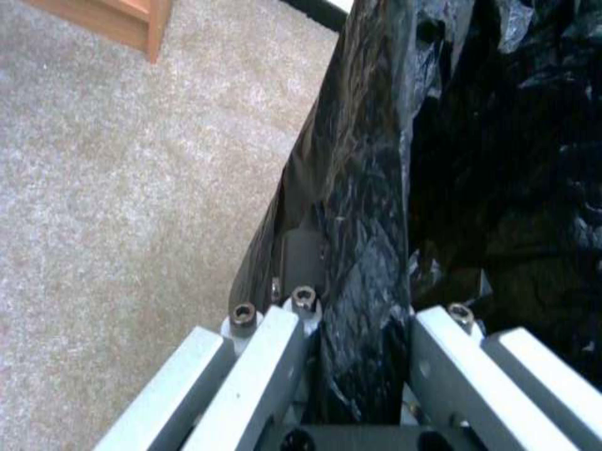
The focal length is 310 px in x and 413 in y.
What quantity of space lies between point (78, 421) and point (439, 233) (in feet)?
1.214

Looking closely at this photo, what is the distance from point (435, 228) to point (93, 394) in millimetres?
359

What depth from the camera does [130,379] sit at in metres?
0.342

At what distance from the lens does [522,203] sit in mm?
203

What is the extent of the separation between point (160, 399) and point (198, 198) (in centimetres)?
42.5

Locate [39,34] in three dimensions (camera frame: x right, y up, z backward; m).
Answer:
(-0.389, 0.212, -0.453)

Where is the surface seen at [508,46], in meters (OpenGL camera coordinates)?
(0.116, 0.075, -0.169)

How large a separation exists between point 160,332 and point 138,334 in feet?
0.081

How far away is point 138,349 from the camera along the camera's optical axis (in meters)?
0.357

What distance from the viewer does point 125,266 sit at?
1.260 feet

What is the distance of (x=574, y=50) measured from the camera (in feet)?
0.529

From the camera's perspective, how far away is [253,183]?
0.527m

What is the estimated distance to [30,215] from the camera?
358mm

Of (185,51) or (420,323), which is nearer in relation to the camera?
(420,323)

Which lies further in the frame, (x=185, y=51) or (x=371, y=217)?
(x=185, y=51)

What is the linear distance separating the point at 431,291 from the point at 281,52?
602mm

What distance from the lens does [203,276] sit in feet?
1.397

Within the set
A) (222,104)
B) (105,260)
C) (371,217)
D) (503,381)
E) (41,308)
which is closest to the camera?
(503,381)

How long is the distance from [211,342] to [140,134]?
1.514 feet

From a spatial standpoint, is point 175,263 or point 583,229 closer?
point 583,229

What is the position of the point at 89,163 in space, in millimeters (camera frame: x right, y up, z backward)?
(-287, 62, -413)

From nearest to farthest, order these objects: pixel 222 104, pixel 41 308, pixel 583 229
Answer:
pixel 583 229 → pixel 41 308 → pixel 222 104

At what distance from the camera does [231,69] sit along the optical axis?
61.2 cm
